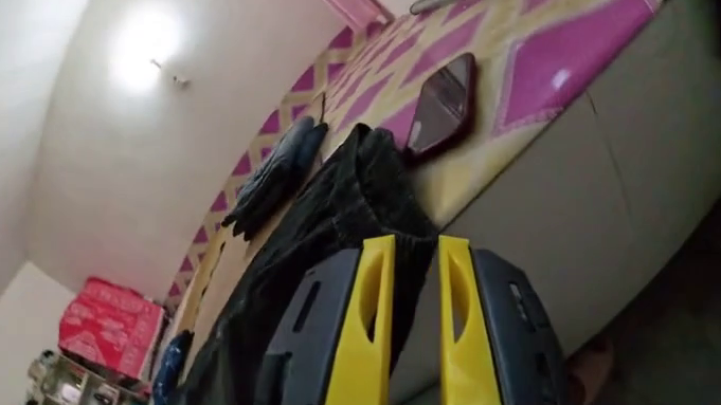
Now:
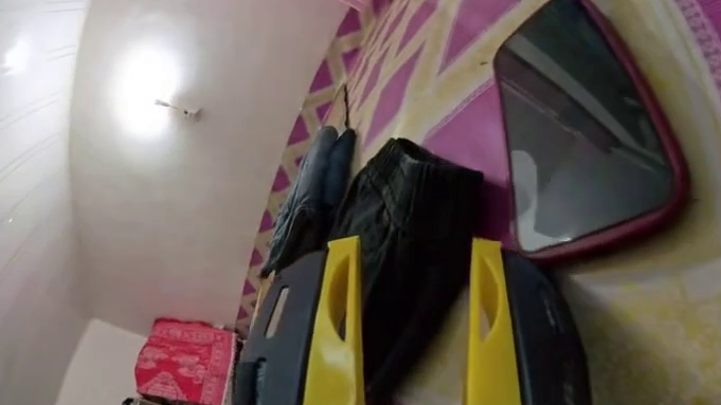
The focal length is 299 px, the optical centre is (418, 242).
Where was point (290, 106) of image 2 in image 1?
[269, 99]
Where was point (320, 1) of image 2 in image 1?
[323, 13]
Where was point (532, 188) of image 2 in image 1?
[417, 135]
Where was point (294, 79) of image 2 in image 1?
[280, 76]
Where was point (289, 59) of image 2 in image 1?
[281, 57]
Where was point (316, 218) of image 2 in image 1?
[288, 173]
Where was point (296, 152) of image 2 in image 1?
[265, 143]
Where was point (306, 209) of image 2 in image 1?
[282, 165]
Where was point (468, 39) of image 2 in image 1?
[421, 72]
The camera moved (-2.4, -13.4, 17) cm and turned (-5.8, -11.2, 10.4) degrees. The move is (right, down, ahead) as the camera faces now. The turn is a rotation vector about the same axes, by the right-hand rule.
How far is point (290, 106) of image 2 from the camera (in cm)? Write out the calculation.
In image 1: (269, 99)
Lens distortion: too large to triangulate
Depth by eye ≈ 183.6 cm
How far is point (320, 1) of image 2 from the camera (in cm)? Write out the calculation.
In image 1: (323, 13)
Lens distortion: too large to triangulate
Depth by eye ≈ 147.6 cm
